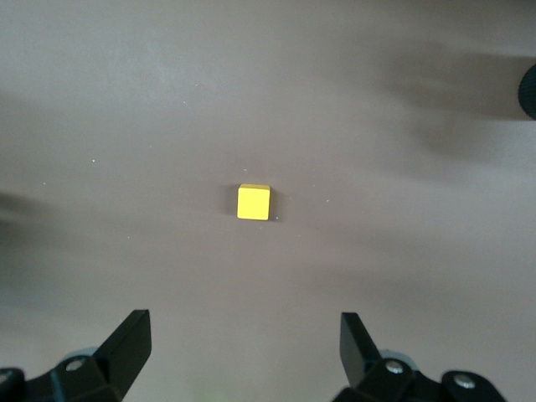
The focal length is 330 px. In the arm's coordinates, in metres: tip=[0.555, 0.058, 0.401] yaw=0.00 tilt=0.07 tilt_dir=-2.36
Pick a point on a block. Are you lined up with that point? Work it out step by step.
Block: at (252, 203)
Going straight down, the gripper lands at: (272, 198)
Gap right in the image ≈ -0.031 m
Gap up in the image ≈ 0.000 m
Image right, in the arm's axes = (cos(yaw), sin(yaw)) = (cos(0.00), sin(0.00)) = (1.000, 0.000)
Image up, in the arm's axes = (-sin(yaw), cos(yaw)) = (0.000, 1.000)
Move = gap right · image right + gap up · image up = -0.031 · (1.000, 0.000) + 0.000 · (0.000, 1.000) = (-0.031, 0.000) m
Goal = tip + move = (0.555, 0.058) + (-0.031, 0.000) = (0.524, 0.058) m
Distance to move = √((-0.031)² + 0.000²) = 0.031 m
Lined up (within 0.02 m)? 0.031 ≥ 0.02, so no
